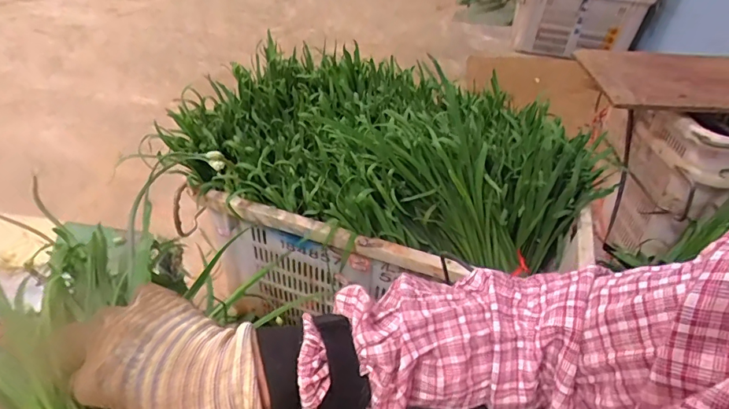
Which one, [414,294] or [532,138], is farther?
[532,138]

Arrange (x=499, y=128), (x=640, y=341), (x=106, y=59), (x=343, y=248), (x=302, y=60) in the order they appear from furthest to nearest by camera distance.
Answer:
(x=106, y=59) → (x=302, y=60) → (x=499, y=128) → (x=343, y=248) → (x=640, y=341)

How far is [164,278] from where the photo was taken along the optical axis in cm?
50.1

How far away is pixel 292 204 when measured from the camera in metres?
0.698

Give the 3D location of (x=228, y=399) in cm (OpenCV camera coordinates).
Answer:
(-8.3, 12.0, 27.2)

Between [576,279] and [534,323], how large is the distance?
44mm

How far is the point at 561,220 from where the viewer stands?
2.538 ft

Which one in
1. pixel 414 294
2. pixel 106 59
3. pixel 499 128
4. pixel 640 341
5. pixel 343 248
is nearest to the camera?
pixel 640 341

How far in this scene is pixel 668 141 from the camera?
3.098ft

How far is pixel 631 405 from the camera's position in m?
0.251

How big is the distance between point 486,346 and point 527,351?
2.7cm

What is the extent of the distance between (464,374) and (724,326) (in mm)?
150

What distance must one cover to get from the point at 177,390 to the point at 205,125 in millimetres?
560

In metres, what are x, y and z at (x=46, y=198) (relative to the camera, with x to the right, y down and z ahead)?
(-0.888, -0.017, 1.236)

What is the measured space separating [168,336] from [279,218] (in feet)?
1.345

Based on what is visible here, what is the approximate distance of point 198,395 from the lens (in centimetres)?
26.7

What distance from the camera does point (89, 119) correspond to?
1.533 m

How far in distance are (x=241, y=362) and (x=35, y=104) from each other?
1.772 m

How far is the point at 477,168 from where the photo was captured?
0.657 meters

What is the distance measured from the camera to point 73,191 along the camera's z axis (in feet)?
4.126

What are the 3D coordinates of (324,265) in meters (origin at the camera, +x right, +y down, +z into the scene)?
(-0.067, 0.102, 0.741)

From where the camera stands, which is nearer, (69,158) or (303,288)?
(303,288)
